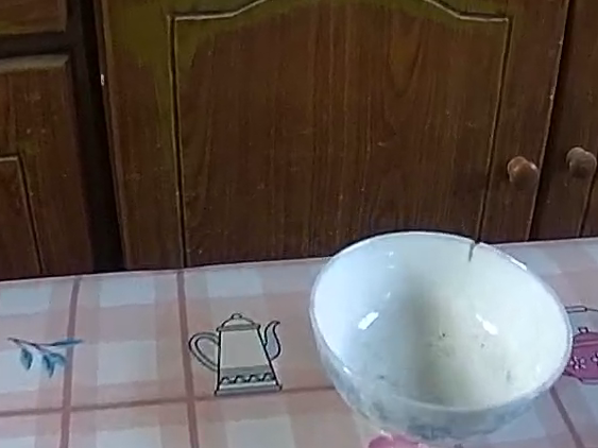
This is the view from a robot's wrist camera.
Based on the image, is the large white bowl seen at (x=440, y=337) more than 3 inches across? Answer yes or no.
Answer:
Yes
Does the large white bowl seen at (x=440, y=337) have to shift right or left so it's in the horizontal middle of the photo?
Answer:
Left
